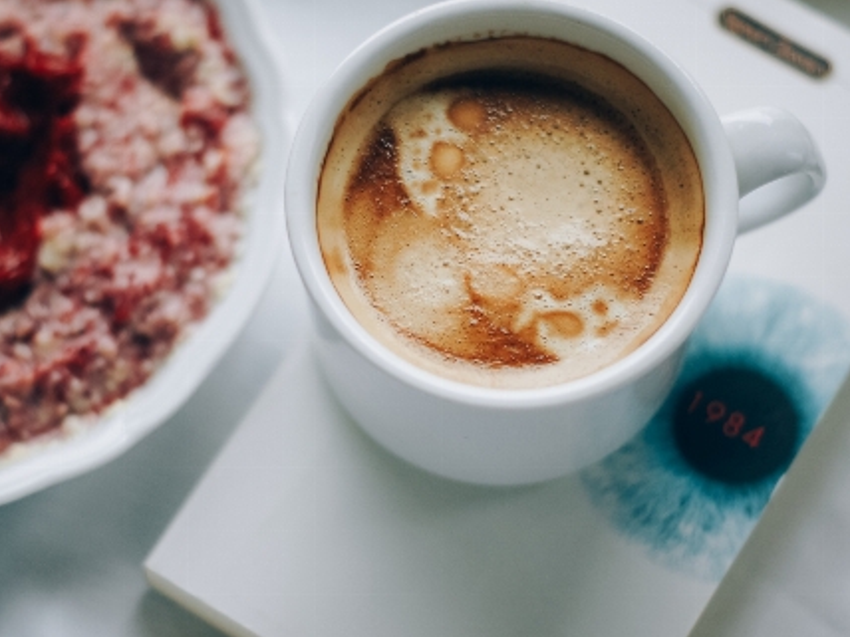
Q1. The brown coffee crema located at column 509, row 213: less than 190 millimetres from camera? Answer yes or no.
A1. no

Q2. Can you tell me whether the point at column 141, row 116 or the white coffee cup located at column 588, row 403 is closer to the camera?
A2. white coffee cup located at column 588, row 403

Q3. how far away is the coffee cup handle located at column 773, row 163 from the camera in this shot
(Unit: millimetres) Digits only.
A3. 298

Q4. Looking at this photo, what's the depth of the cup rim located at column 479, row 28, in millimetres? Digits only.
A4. 309

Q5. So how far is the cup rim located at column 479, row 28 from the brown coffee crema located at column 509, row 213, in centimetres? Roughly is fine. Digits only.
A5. 4

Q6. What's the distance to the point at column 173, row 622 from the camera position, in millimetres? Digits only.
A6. 374

